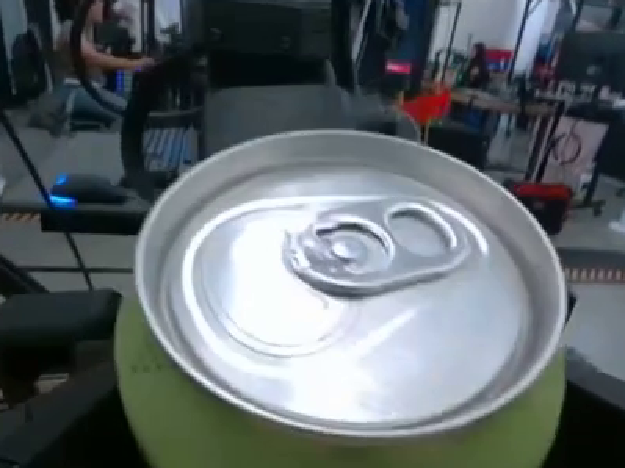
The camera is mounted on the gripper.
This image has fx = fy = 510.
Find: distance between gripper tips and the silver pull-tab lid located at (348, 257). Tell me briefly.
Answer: Measured from the fingertips, the silver pull-tab lid located at (348, 257) is 42 millimeters away.
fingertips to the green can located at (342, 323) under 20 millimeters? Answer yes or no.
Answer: no
